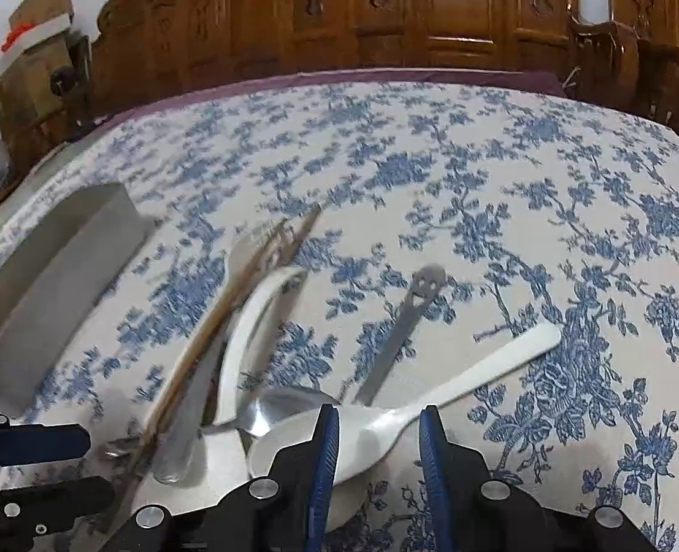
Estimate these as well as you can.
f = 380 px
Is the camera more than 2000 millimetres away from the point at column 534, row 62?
no

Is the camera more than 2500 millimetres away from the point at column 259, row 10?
no

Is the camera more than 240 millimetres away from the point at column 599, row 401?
no

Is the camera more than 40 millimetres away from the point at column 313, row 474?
yes

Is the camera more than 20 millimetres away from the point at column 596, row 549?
yes

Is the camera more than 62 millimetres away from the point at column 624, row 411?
yes

